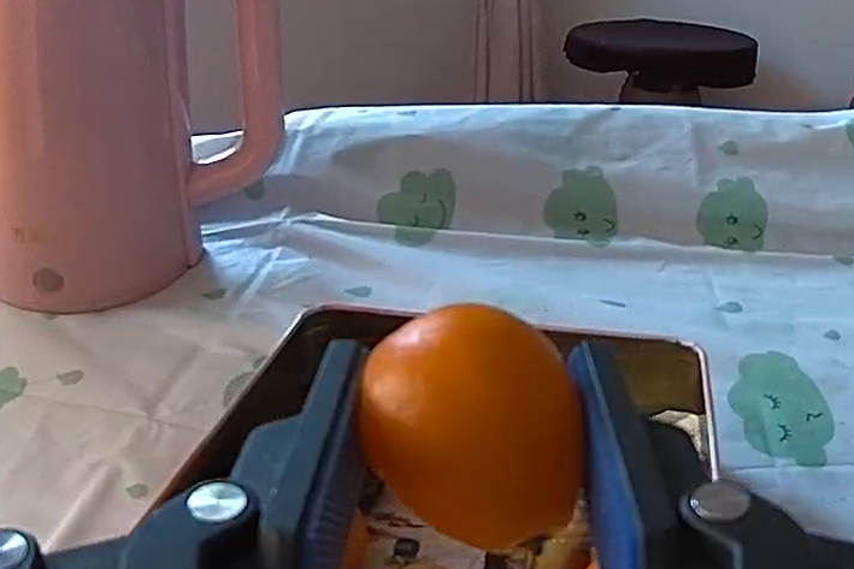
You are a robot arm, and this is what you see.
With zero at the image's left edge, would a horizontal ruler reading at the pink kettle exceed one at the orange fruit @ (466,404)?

no

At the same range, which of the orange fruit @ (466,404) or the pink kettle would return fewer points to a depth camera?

the orange fruit

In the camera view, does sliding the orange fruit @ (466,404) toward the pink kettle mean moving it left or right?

left

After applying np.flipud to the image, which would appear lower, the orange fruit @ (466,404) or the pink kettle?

the pink kettle

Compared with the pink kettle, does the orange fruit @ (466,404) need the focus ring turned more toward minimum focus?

yes

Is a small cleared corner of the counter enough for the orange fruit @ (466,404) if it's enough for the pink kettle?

yes

